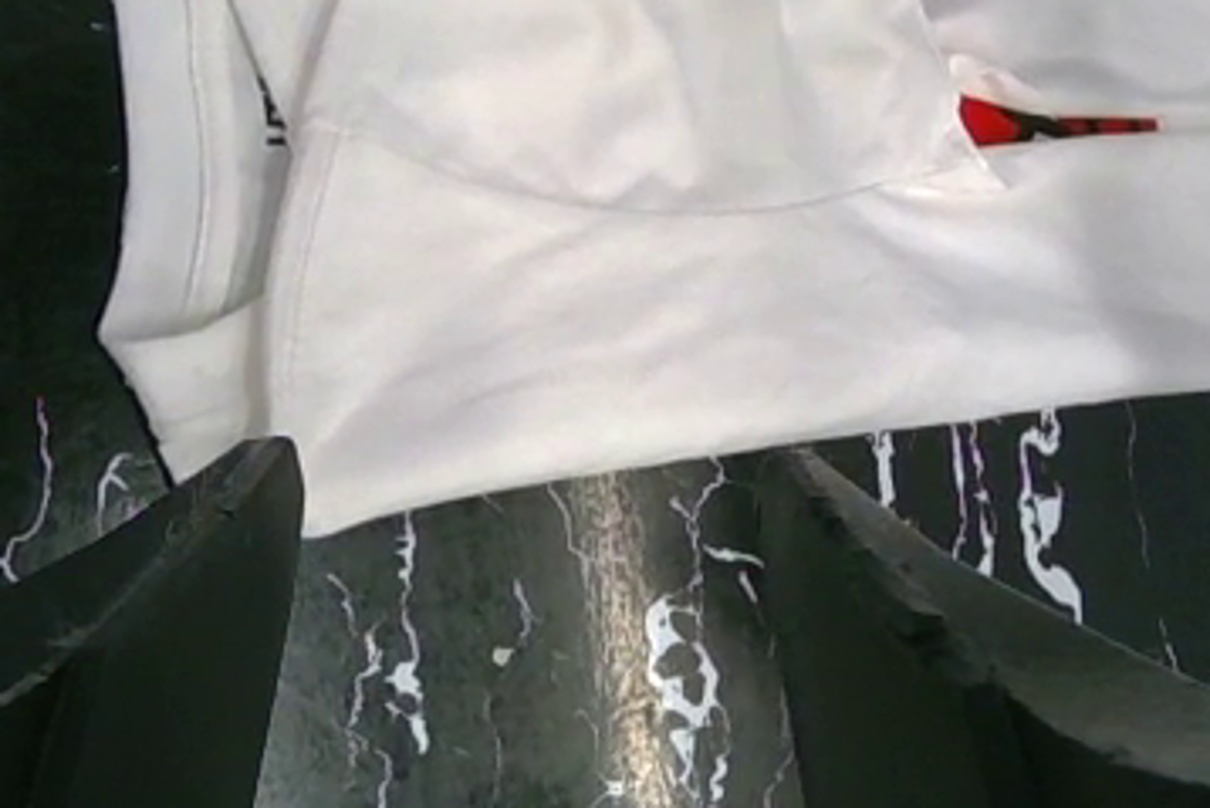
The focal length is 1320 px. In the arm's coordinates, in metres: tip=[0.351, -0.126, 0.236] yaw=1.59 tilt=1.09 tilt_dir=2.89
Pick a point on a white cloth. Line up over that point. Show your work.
White cloth: pixel (620, 35)
Where the gripper would land: (135, 503)
Gap right in the image ≈ 0.138 m
Gap up in the image ≈ 0.150 m
Image right, in the arm's axes = (cos(yaw), sin(yaw)) = (cos(1.59), sin(1.59)) = (-0.019, 1.000)
Image up, in the arm's axes = (-sin(yaw), cos(yaw)) = (-1.000, -0.019)
Move = gap right × image right + gap up × image up = 0.138 × (-0.019, 1.000) + 0.150 × (-1.000, -0.019) = (-0.153, 0.135) m
Goal = tip + move = (0.351, -0.126) + (-0.153, 0.135) = (0.198, 0.009) m
Length of the move = √((-0.153)² + 0.135²) = 0.204 m
Lined up before the move (within 0.02 m)? 0.204 ≥ 0.02, so no
